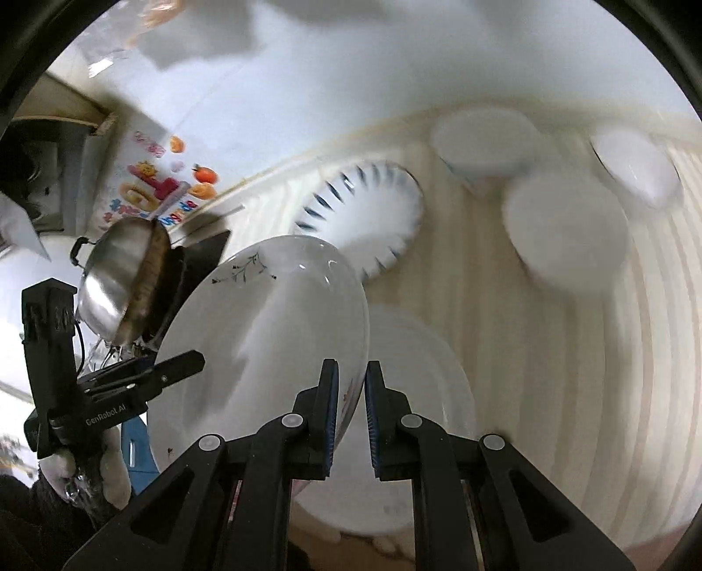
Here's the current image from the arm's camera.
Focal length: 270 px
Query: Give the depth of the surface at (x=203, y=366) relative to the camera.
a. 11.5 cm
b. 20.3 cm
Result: b.
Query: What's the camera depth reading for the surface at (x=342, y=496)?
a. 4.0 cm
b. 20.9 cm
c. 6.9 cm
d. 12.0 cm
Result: b.
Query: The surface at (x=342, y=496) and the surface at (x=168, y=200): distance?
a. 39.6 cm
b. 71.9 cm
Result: b.
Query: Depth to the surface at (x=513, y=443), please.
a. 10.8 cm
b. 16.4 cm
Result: b.
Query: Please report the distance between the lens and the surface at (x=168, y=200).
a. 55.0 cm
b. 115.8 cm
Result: a.
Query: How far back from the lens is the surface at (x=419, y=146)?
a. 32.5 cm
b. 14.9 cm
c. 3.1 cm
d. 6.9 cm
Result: a.
